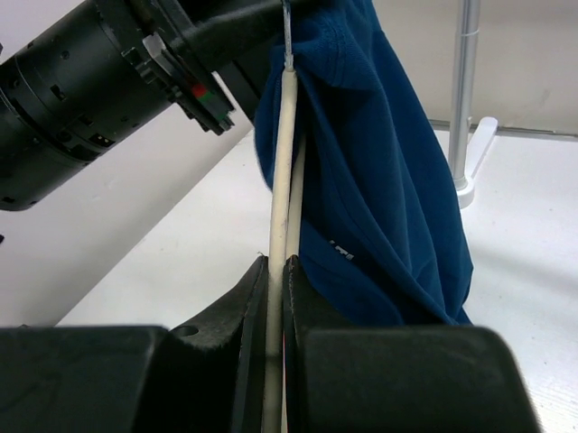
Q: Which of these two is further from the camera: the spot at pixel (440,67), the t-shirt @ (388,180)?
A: The spot at pixel (440,67).
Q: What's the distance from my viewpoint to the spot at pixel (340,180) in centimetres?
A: 15.8 cm.
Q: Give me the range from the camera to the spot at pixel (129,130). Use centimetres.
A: 18.7 cm.
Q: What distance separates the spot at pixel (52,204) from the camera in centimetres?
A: 63.3 cm.
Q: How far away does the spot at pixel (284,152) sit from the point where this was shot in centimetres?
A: 13.8 cm.
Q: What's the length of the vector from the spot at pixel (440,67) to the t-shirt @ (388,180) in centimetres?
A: 57.9 cm.
